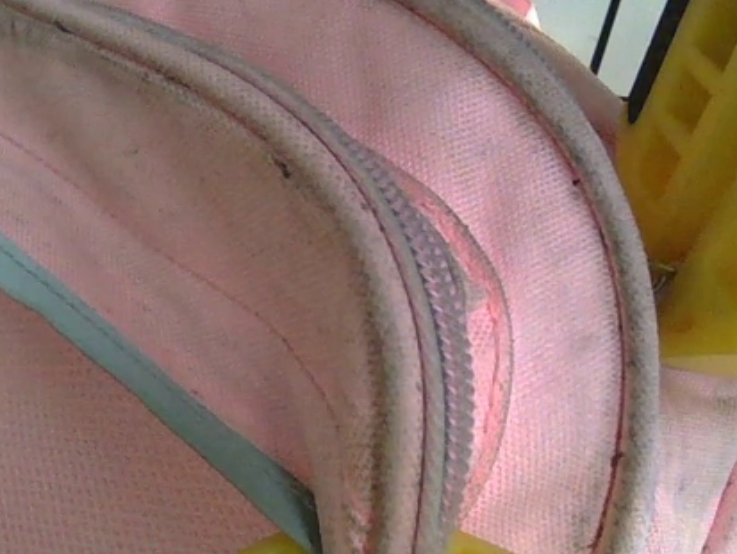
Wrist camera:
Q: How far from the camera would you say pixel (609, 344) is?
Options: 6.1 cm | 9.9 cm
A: 9.9 cm
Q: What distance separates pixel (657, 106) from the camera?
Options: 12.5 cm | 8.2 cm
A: 12.5 cm
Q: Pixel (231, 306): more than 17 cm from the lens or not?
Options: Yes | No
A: No
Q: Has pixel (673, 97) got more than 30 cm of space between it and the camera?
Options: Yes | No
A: No
